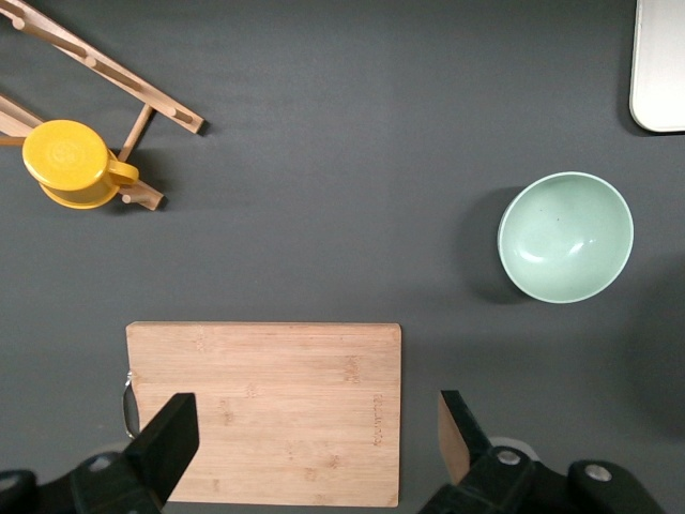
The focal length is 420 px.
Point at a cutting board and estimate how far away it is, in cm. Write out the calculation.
Location: (298, 398)
Opposite edges: (139, 413), (400, 415)
Apparent size = √((400 − 139)² + (415 − 413)²) = 261 px
Real size ≈ 32.4 cm
Depth = focal length × real size ÷ apparent size = 420 × 32.4 ÷ 261 = 52.1 cm
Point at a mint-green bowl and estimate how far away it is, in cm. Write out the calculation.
Location: (564, 238)
Opposite edges: (538, 181), (594, 293)
Apparent size = √((594 − 538)² + (293 − 181)²) = 125 px
Real size ≈ 13.1 cm
Depth = focal length × real size ÷ apparent size = 420 × 13.1 ÷ 125 = 44.0 cm
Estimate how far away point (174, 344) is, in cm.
49.8
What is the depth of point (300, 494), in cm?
52.4
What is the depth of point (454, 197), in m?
0.47
